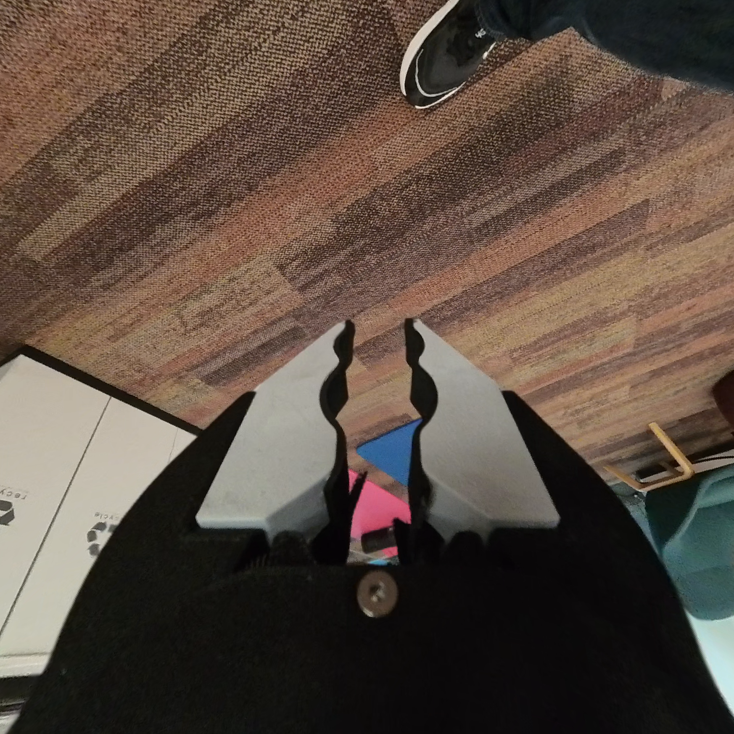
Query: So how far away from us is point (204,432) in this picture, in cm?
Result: approximately 8.4 centimeters
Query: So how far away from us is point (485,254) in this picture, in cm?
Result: approximately 98.8 centimeters
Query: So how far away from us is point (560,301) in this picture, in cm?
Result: approximately 117.0 centimeters
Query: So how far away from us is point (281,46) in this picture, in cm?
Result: approximately 61.0 centimeters
